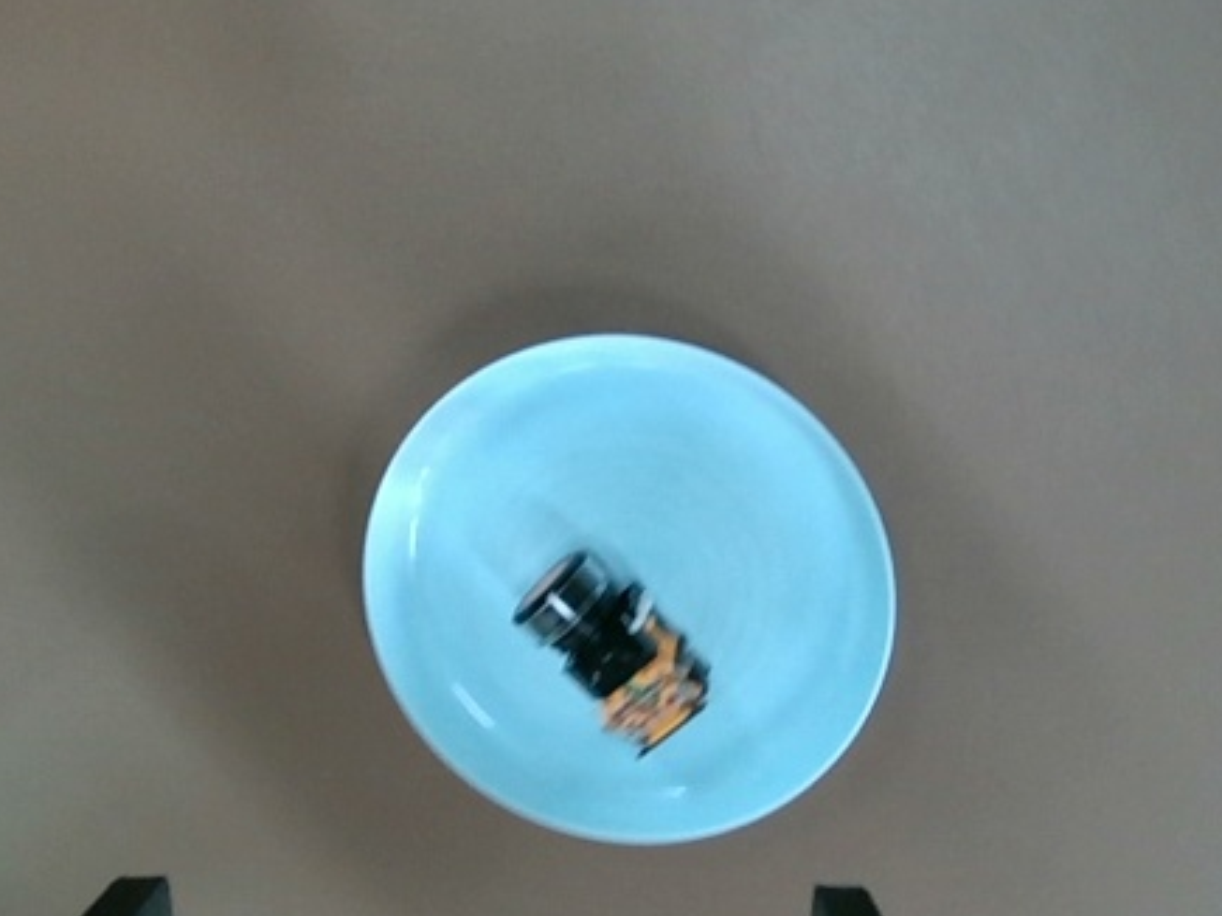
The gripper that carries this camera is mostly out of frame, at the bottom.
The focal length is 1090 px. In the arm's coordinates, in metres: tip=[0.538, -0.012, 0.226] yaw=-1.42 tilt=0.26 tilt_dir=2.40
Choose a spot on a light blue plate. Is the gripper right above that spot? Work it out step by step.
Light blue plate: at (644, 453)
Going straight down, the gripper lands at: (668, 509)
Error right in the picture ~ -0.008 m
Error up in the picture ~ 0.020 m
Picture right, in the arm's axes = (cos(yaw), sin(yaw)) = (cos(-1.42), sin(-1.42)) = (0.150, -0.989)
Picture up, in the arm's axes = (-sin(yaw), cos(yaw)) = (0.989, 0.150)
Move = error right * picture right + error up * picture up = -0.008 * (0.150, -0.989) + 0.020 * (0.989, 0.150) = (0.019, 0.011) m
Target = tip + move = (0.538, -0.012) + (0.019, 0.011) = (0.557, -0.001) m
Distance to move = sqrt(0.019**2 + 0.011**2) = 0.022 m
Lined up (within 0.02 m)? 0.022 >= 0.02, so no
